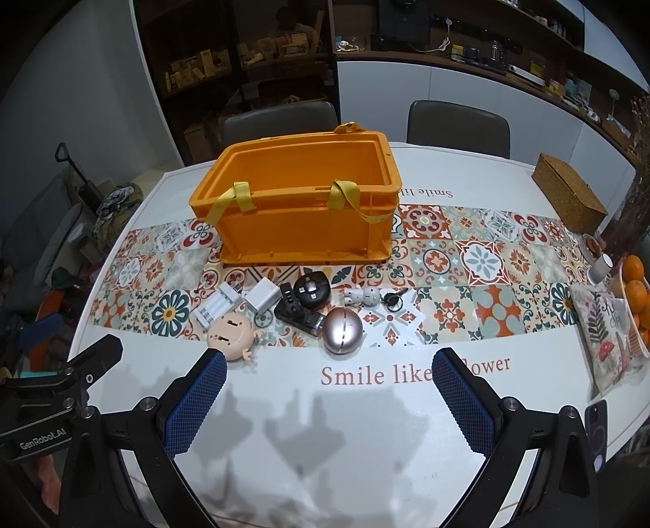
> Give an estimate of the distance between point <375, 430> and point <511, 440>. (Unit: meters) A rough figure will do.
Somewhere around 0.25 m.
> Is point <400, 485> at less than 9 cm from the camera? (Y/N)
N.
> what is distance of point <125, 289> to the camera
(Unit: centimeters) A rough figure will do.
Approximately 41 cm.
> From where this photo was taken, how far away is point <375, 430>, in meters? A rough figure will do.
0.26 m from the camera.
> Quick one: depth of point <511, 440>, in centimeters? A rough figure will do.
Approximately 5 cm.
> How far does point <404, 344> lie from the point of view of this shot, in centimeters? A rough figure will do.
Maybe 32 cm.
